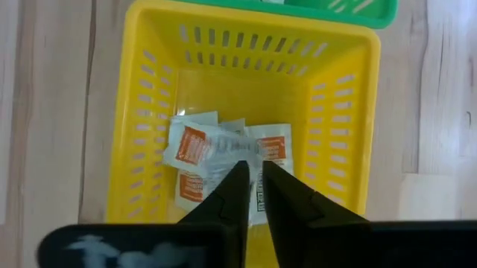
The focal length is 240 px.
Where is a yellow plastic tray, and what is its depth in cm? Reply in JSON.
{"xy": [267, 68], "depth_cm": 14.8}
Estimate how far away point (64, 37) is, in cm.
15.1
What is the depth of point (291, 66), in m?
0.145
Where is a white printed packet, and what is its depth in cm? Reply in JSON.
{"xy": [189, 196], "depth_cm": 14.6}
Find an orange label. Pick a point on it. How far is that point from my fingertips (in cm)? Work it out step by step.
Where the fingertips would meet: pixel (260, 175), depth ~ 10.9 cm
Orange label: pixel (192, 146), depth ~ 14.3 cm
Ahead = object depth - fingertip depth = 14.3 - 10.9 = 3.4 cm
Right of the fingertips ~ -3.7 cm
Down from the fingertips ~ -1.1 cm
Distance = sqrt(ahead**2 + right**2 + down**2) = sqrt(3.4**2 + (-3.7)**2 + (-1.1)**2) = 5.1 cm
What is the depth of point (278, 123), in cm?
16.1
